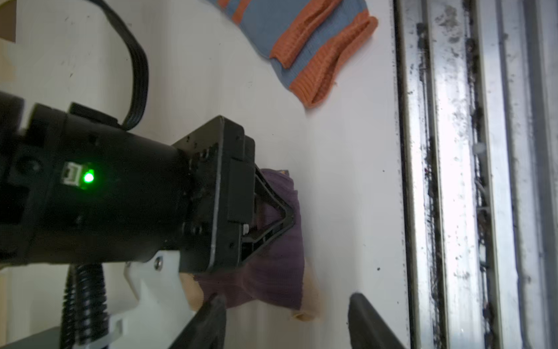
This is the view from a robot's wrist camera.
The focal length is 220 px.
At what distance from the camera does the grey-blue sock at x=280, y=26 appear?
The camera is separated from the grey-blue sock at x=280, y=26 by 0.212 metres.
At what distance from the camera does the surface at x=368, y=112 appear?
The camera is separated from the surface at x=368, y=112 by 0.184 metres.
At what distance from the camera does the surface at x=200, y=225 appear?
The camera is separated from the surface at x=200, y=225 by 0.094 metres.
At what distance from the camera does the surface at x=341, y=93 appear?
The camera is separated from the surface at x=341, y=93 by 0.194 metres.
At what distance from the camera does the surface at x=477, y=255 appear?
The camera is separated from the surface at x=477, y=255 by 0.146 metres.
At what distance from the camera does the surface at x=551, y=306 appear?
The camera is separated from the surface at x=551, y=306 by 0.127 metres.
